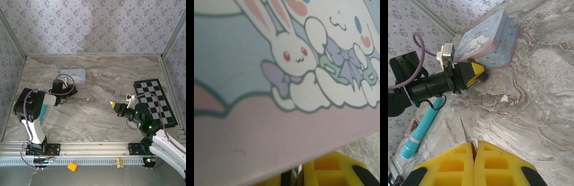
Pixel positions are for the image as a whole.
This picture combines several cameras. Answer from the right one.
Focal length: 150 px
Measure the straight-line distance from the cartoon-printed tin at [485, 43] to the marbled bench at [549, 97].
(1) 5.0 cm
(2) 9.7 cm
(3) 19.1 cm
3
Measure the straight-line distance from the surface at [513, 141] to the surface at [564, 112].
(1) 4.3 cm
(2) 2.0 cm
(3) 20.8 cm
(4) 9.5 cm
4
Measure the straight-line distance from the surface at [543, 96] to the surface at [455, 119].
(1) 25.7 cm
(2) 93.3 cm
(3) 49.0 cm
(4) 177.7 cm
1
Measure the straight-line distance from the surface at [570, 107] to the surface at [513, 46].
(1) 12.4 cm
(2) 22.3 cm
2
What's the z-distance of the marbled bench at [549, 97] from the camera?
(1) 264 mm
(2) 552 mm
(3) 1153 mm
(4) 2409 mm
1
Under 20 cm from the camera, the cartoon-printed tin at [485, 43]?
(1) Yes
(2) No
2
